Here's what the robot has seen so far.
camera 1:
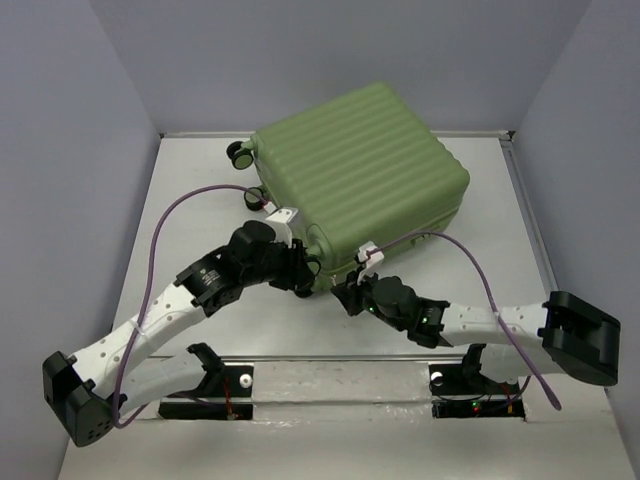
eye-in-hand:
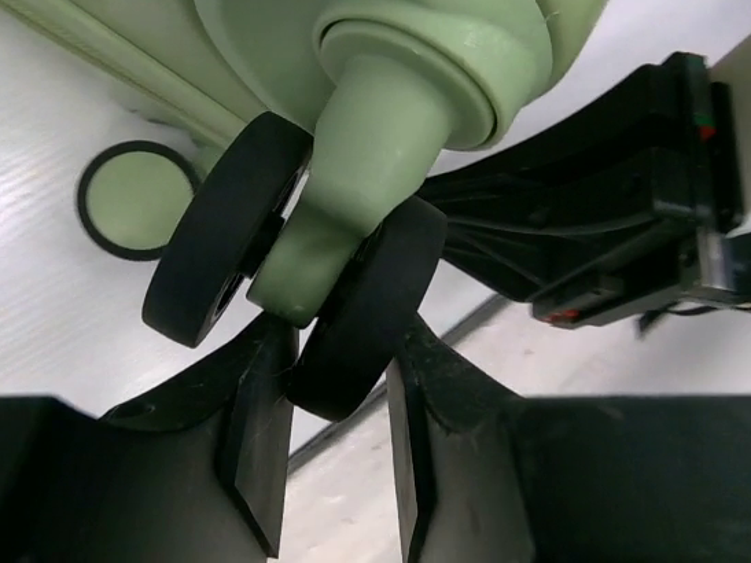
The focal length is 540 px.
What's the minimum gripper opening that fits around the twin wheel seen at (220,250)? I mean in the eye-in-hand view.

19 mm.

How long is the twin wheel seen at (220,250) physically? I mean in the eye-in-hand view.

52 mm.

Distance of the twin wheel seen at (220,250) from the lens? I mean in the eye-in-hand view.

107 mm.

